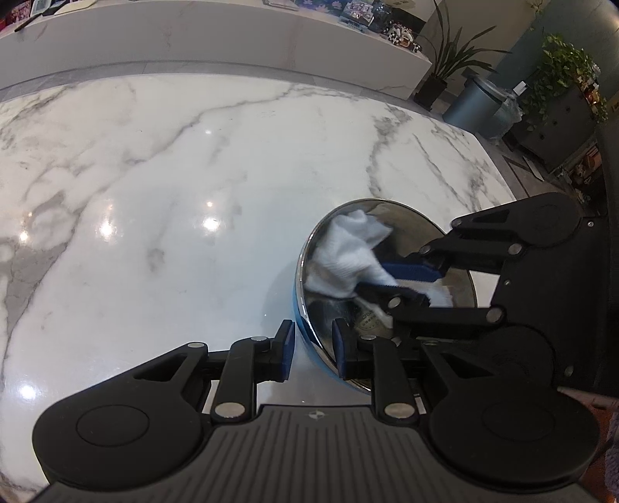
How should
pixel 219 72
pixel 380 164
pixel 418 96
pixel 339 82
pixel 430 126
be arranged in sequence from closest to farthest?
1. pixel 380 164
2. pixel 430 126
3. pixel 219 72
4. pixel 339 82
5. pixel 418 96

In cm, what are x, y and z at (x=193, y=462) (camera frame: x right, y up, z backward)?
(-2.3, -3.9, -4.1)

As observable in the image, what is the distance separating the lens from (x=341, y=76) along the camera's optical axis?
1.254 meters

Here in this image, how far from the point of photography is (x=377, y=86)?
1344 millimetres

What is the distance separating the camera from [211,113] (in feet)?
0.932

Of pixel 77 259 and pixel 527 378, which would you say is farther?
pixel 77 259

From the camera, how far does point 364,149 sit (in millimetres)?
350

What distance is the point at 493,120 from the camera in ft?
5.257

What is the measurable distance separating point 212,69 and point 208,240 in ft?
3.865

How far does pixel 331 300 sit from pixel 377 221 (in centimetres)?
6.3

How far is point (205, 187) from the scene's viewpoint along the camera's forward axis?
23.7cm

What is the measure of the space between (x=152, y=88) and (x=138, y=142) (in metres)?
0.108

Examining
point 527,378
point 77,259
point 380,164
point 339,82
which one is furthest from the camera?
point 339,82

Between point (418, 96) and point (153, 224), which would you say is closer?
point (153, 224)

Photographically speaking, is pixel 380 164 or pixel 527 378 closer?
pixel 527 378

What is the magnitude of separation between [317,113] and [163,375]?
36.3cm

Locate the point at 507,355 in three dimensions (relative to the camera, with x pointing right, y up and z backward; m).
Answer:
(0.078, -0.039, -0.093)

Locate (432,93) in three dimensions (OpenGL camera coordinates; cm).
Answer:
(72.2, 100.5, -146.1)

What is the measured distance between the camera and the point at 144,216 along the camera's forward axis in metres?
0.203

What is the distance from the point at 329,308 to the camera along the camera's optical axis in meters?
0.185

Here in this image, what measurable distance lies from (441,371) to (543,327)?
0.059 meters

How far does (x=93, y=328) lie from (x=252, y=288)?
124mm

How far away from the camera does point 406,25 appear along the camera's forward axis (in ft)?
3.837
